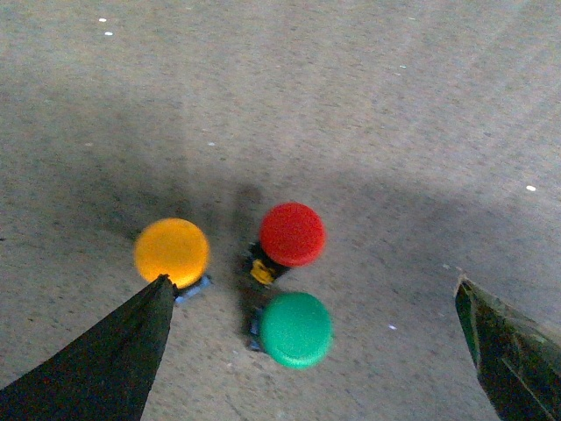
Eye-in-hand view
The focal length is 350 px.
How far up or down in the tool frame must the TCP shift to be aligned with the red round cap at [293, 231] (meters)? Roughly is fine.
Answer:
It's 0.03 m down.
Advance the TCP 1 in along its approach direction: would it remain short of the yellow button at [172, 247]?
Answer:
yes
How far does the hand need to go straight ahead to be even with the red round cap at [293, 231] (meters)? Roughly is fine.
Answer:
0.08 m from the fingertips.
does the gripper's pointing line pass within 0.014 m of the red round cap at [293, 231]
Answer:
no
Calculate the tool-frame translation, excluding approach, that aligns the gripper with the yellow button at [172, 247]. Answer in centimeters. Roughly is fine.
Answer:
It's 6 cm left and 3 cm down in the gripper's frame.
